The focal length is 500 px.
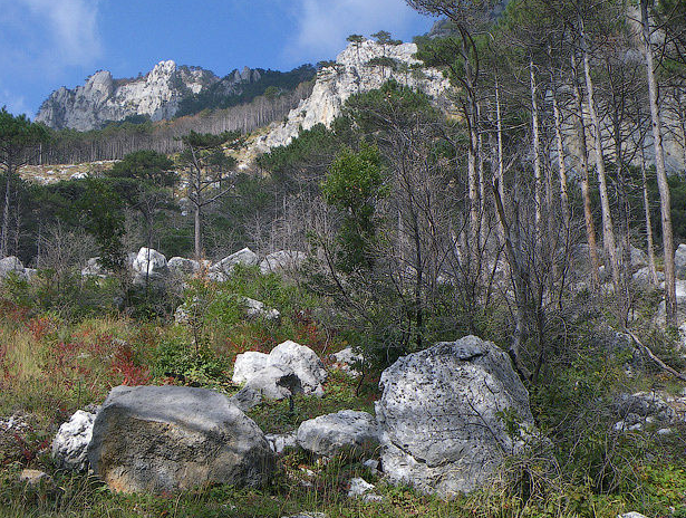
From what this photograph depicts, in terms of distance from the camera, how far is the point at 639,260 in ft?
69.6

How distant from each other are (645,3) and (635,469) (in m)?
12.0

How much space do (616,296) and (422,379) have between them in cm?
553

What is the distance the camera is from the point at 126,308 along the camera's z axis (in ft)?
38.6

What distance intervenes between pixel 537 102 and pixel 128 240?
1548 cm

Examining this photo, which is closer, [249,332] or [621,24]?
[249,332]

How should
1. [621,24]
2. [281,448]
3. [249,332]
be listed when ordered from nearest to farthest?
1. [281,448]
2. [249,332]
3. [621,24]

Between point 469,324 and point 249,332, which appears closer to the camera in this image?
point 469,324

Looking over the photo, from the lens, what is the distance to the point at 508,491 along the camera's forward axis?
4.56 m

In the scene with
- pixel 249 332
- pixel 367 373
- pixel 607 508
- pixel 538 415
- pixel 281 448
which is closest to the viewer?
pixel 607 508

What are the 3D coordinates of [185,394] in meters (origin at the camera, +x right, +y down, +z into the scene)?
(-1.78, 1.55, 5.64)

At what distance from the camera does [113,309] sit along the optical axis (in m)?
11.3

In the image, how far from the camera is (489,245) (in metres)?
8.38

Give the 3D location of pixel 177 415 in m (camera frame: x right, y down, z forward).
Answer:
(-1.72, 1.64, 5.18)

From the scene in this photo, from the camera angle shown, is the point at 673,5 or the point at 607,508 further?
the point at 673,5

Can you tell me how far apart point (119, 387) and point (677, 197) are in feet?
107

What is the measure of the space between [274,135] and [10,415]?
226 feet

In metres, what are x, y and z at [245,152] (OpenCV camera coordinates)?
(-13.67, -15.00, 71.36)

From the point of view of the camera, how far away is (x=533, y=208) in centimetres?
614

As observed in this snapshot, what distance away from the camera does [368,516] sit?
4.30 metres

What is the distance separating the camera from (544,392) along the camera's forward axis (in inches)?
207

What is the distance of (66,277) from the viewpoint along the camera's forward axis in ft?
39.1

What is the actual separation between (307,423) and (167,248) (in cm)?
2950
